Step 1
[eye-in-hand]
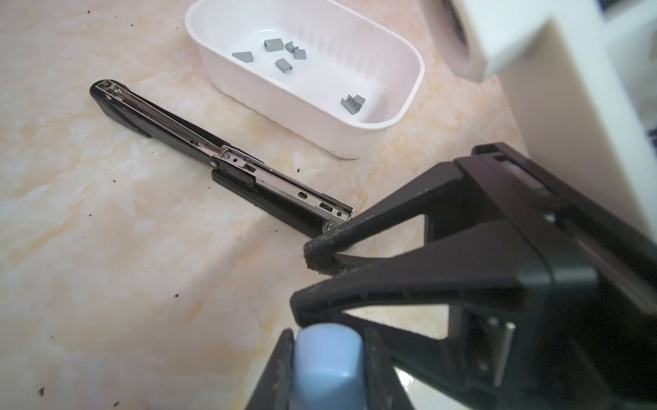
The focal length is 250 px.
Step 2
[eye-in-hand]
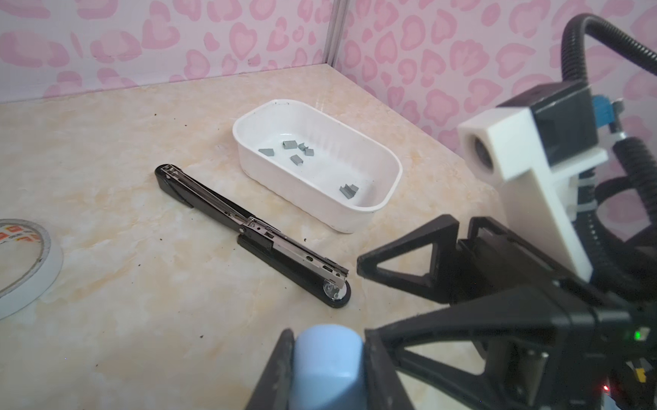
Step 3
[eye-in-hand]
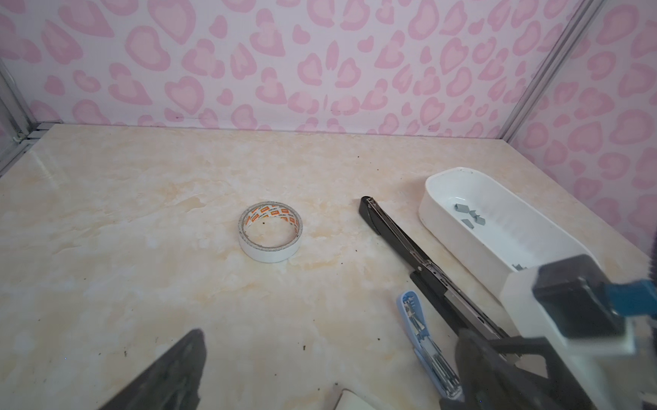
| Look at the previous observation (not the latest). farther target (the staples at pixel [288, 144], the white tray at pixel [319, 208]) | The staples. |
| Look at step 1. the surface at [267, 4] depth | 327 mm. |
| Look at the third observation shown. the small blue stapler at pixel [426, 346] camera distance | 296 mm. |
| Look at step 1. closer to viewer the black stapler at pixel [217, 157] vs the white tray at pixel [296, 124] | The black stapler. |
